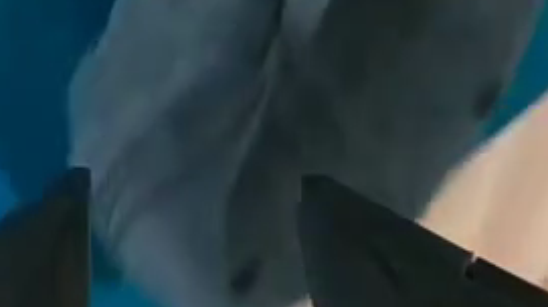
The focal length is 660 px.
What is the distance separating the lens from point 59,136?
0.712ft

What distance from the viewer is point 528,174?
0.318m

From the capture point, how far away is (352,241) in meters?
0.090

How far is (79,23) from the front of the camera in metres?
0.217

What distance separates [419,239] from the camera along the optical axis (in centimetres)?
8.7

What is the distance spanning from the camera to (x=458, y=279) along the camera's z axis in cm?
7.7

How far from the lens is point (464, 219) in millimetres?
308

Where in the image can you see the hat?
(302, 21)
